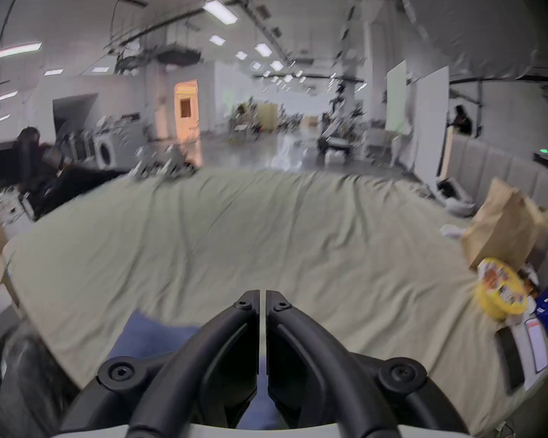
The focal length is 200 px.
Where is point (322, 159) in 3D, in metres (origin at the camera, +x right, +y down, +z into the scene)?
(0.945, -1.145, 3.658)

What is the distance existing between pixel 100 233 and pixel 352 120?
14.054ft

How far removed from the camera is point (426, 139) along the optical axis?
2.280 m

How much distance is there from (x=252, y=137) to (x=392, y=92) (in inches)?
166.01

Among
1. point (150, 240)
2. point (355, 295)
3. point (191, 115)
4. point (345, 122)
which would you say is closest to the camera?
point (355, 295)

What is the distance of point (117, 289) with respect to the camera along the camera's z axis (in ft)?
0.956

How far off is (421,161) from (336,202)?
9.606 feet

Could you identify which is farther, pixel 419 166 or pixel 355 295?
pixel 419 166

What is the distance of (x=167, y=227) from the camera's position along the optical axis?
0.503m

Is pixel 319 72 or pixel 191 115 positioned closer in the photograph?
pixel 319 72

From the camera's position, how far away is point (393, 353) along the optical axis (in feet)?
0.743

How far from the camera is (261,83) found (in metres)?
6.019

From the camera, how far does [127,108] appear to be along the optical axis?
477.3 centimetres

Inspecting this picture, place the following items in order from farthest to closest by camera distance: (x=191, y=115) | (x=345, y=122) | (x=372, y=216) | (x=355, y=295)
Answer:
(x=191, y=115) > (x=345, y=122) > (x=372, y=216) > (x=355, y=295)

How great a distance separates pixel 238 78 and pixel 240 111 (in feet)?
6.043

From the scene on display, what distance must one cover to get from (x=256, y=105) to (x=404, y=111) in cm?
521.1

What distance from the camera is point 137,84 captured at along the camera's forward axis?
15.783ft

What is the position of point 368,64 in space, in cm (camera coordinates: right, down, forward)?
(272.3, -426.8, 402.4)

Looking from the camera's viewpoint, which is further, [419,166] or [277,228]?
[419,166]

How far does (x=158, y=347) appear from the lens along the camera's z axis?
0.219 m

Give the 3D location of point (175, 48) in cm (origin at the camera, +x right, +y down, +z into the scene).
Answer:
(-293.4, -518.4, 402.8)

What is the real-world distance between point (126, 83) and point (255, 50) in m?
4.717

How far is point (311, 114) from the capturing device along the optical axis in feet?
20.077
